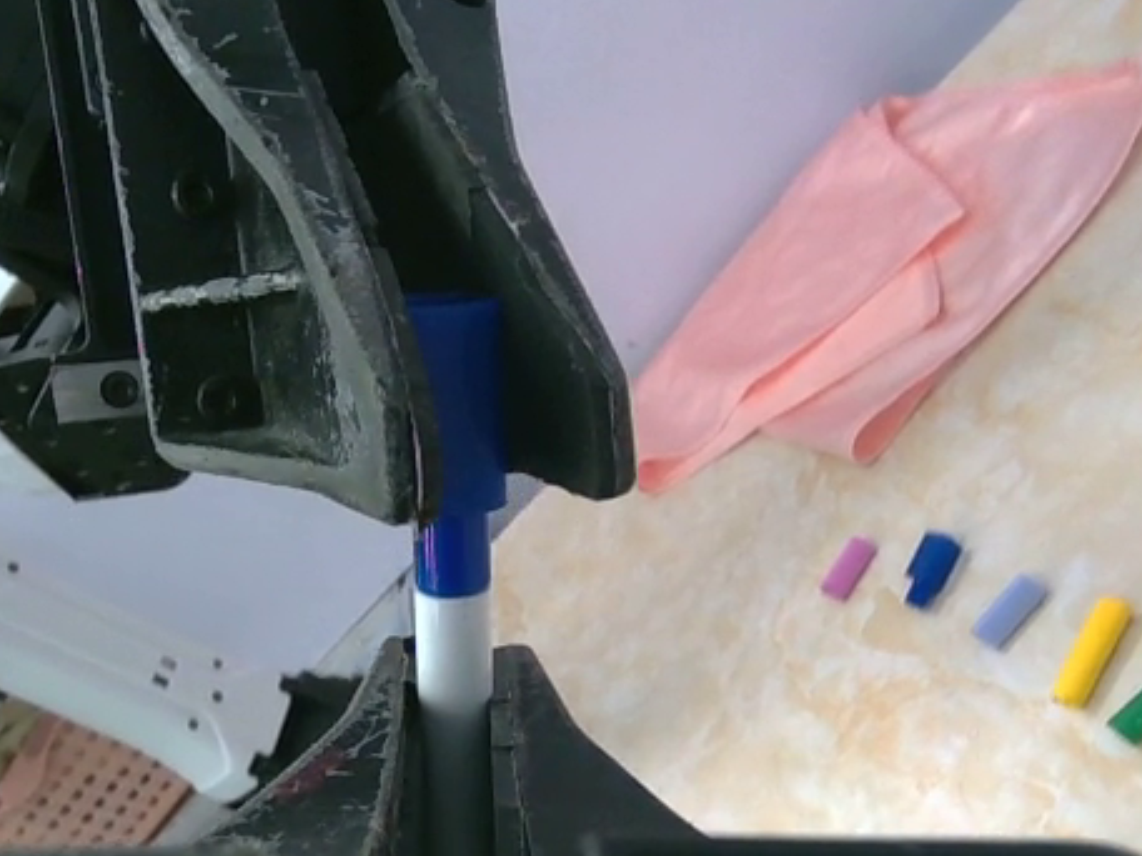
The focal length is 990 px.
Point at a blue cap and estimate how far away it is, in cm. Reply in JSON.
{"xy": [935, 556], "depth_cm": 42.2}
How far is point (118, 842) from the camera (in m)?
0.991
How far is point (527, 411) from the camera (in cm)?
10.2
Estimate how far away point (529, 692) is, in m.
0.118
